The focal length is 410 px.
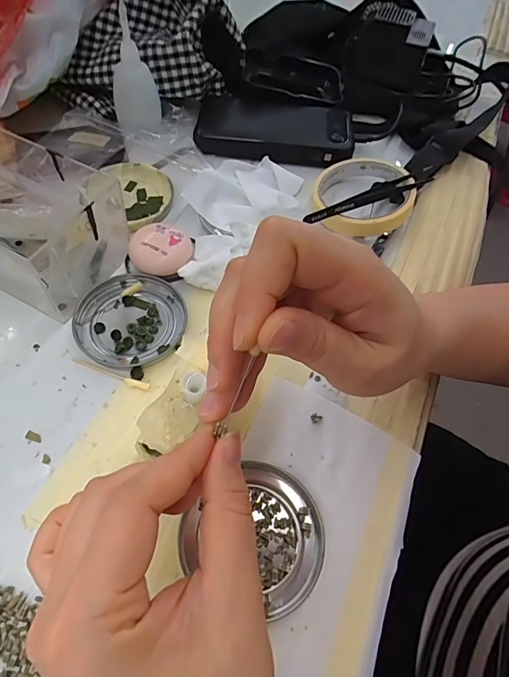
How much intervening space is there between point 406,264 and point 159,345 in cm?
21.3

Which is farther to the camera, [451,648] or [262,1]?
[262,1]

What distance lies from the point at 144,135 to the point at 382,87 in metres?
0.280

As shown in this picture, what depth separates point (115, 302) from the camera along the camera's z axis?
31.2 cm

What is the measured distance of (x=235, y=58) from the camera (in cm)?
42.9

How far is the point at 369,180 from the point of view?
407 millimetres

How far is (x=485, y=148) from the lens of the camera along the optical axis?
450 millimetres

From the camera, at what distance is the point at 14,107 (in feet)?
1.202

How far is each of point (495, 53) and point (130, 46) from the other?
20.71 inches

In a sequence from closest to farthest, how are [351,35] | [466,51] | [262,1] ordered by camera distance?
[351,35] → [466,51] → [262,1]

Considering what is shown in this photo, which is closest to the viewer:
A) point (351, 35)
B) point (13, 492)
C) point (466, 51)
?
point (13, 492)

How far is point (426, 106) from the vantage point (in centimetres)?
45.0

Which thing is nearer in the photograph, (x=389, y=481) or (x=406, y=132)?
(x=389, y=481)

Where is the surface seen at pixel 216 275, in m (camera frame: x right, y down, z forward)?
(-0.030, -0.048, 0.315)

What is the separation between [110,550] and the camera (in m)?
0.125

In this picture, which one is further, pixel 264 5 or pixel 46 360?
pixel 264 5

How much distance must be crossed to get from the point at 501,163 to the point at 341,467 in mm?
385

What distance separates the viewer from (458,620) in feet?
0.986

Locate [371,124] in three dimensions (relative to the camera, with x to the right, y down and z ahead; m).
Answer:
(0.131, -0.241, 0.468)

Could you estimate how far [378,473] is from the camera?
26.3 centimetres

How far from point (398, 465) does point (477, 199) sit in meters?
0.280

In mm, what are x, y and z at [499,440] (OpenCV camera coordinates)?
(279, 117, 482)

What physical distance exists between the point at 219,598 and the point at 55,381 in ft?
0.644
